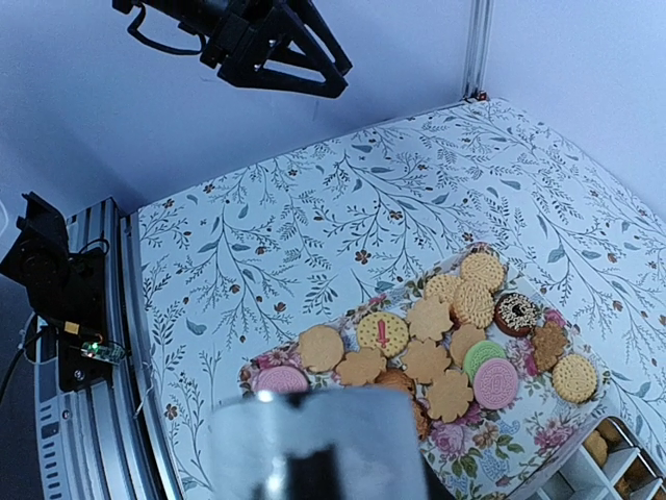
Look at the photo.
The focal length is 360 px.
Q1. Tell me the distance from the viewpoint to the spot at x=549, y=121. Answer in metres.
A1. The distance from the camera to the spot at x=549, y=121 is 0.546 m.

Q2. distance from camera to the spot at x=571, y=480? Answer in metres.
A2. From the lens, the spot at x=571, y=480 is about 0.199 m away.

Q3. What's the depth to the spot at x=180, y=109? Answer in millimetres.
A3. From where the picture was taken, the spot at x=180, y=109 is about 467 mm away.

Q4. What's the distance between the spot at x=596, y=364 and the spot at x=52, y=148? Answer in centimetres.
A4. Straight-line distance, the spot at x=596, y=364 to the spot at x=52, y=148: 73.0 cm.

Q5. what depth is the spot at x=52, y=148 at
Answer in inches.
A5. From the lens, the spot at x=52, y=148 is about 15.6 in away.

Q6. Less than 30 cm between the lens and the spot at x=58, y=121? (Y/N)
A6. N

